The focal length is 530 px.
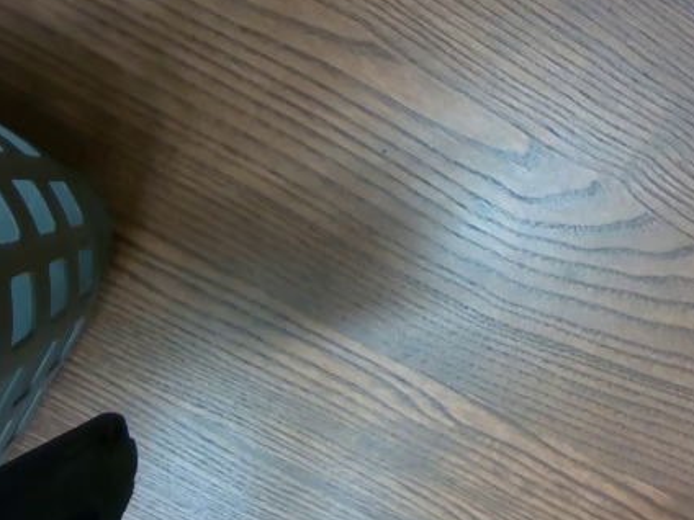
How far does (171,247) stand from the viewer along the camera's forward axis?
24.8 centimetres

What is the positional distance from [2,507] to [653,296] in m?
0.264

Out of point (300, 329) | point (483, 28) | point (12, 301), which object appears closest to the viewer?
point (12, 301)

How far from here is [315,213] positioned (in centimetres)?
24.4

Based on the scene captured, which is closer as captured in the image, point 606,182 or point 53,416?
point 606,182

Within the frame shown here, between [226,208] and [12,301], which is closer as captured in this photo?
[12,301]

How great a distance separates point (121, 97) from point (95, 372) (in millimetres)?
126

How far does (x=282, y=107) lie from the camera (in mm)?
235

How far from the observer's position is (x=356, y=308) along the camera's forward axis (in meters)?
0.251

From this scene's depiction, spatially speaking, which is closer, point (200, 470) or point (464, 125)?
point (464, 125)

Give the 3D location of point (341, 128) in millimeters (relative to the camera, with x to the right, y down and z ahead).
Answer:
(-2, -58, 236)

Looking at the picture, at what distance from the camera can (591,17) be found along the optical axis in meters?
0.225

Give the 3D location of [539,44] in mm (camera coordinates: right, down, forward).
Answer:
(85, -96, 228)

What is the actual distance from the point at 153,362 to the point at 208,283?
4.7 centimetres

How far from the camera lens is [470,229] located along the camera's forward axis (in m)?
0.243

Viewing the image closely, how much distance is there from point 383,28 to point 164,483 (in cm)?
23.9

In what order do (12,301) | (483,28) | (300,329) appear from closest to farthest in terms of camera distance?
(12,301)
(483,28)
(300,329)

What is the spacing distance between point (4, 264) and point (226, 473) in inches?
6.55

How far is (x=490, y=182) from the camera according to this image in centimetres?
23.9

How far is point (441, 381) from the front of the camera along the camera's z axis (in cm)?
25.8

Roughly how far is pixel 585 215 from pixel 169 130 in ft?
0.630

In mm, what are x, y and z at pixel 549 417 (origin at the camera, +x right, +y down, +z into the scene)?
(102, 80, 260)

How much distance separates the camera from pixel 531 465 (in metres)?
0.265
